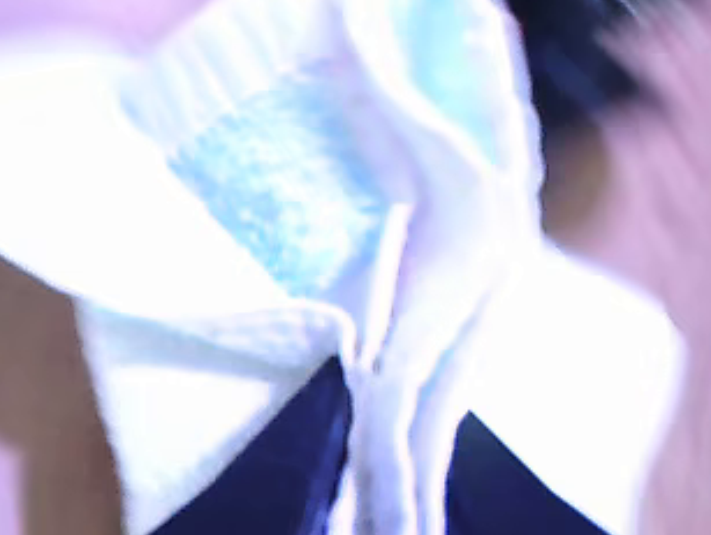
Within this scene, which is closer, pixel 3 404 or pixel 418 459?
pixel 418 459

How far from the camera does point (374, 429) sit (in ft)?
0.372

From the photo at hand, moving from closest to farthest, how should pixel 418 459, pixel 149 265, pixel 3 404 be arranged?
pixel 418 459
pixel 149 265
pixel 3 404

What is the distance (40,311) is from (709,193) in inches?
9.77

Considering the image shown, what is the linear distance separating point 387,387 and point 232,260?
0.090 ft

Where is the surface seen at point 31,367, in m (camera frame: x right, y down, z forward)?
(-0.059, 0.018, 0.192)

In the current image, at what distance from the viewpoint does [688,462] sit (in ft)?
1.070

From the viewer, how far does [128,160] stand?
0.447ft

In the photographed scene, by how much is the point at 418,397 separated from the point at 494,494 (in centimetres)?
2.3

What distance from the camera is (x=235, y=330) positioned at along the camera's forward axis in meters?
0.128

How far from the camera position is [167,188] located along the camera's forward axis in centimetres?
13.5

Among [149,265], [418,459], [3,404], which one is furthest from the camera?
[3,404]

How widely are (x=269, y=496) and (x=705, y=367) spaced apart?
0.273 meters

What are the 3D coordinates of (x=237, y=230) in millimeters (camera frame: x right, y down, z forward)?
(-15, -5, 134)

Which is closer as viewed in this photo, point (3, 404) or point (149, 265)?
point (149, 265)

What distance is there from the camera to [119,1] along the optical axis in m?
0.214

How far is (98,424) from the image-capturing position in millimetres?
199

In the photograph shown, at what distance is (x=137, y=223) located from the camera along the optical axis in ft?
0.437

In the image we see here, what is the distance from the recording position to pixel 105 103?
13.9 centimetres

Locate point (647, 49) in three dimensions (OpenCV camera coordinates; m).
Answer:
(0.099, -0.074, 0.349)

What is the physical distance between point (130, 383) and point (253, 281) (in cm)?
1.9

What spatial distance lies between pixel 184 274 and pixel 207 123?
0.020m
